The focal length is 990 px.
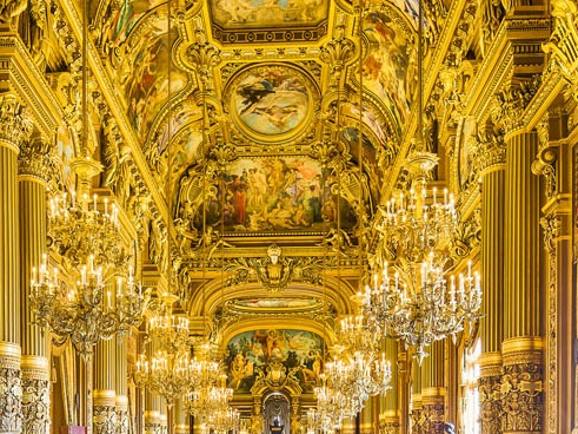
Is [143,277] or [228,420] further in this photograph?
[228,420]

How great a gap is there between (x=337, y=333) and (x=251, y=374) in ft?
90.1

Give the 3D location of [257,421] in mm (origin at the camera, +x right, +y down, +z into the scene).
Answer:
(-1970, 12509, 61129)

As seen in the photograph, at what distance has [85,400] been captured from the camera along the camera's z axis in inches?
878

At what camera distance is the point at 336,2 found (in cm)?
2335

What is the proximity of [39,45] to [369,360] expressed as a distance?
11.6m

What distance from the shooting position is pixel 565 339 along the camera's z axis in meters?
13.6

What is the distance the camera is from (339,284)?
3557 cm

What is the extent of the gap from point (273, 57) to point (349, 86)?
2.77 metres

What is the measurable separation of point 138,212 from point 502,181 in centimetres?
1335

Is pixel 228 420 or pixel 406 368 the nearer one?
pixel 406 368

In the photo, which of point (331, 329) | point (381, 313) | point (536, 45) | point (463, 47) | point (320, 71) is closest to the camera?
point (381, 313)

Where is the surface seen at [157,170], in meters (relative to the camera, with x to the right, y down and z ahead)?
(-4.04, -1.43, 30.26)

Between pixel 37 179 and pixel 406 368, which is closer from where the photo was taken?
pixel 37 179

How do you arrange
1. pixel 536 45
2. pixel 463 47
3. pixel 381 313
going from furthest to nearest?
pixel 463 47 → pixel 536 45 → pixel 381 313

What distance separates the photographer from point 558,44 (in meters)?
11.6

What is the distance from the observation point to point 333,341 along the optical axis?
36.1 metres

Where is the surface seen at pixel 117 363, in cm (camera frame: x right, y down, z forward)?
(-426, 363, 2447)

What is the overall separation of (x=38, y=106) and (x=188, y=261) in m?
19.0

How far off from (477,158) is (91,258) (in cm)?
795

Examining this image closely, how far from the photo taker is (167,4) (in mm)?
22091

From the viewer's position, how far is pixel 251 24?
25.4 metres

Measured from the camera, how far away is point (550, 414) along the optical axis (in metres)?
13.9
